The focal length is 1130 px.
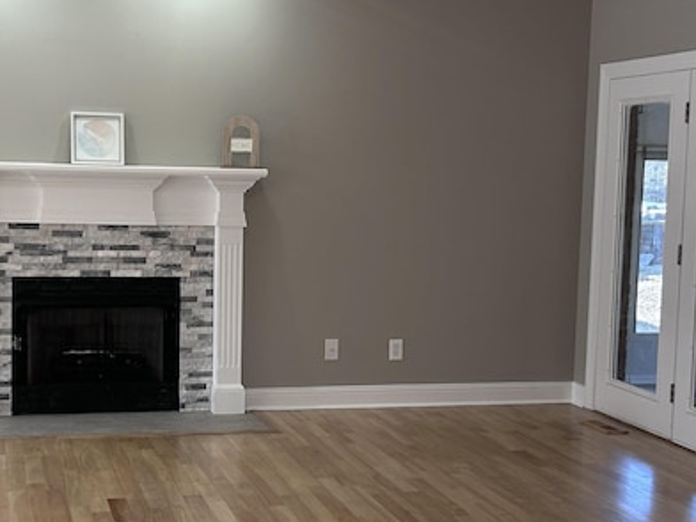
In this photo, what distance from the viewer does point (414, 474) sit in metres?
5.26

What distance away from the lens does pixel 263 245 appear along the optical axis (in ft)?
21.3

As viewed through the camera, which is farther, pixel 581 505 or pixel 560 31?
pixel 560 31

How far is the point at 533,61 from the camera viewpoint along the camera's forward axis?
684cm

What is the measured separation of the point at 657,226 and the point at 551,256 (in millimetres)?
847

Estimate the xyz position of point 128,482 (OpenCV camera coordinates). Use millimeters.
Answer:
(-976, 985, 4937)

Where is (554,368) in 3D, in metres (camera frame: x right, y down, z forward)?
(1.27, 0.67, 7.04)

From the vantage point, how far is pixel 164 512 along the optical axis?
4.51m

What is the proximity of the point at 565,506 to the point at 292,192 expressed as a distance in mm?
2544

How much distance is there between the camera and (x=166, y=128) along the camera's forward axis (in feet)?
20.7

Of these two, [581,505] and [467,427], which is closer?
[581,505]

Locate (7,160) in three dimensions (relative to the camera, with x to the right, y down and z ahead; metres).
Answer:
(-1.85, -0.55, 6.05)

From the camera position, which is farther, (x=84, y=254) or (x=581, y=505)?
(x=84, y=254)

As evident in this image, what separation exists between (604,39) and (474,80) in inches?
31.1

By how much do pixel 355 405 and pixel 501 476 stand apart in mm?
1571

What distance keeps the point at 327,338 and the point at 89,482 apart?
2.08 meters

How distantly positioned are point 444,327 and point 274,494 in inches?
89.3

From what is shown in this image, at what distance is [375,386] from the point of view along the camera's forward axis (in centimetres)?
675

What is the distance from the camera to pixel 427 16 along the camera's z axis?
6659 mm

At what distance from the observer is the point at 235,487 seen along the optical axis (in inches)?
194

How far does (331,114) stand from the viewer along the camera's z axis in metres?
6.55
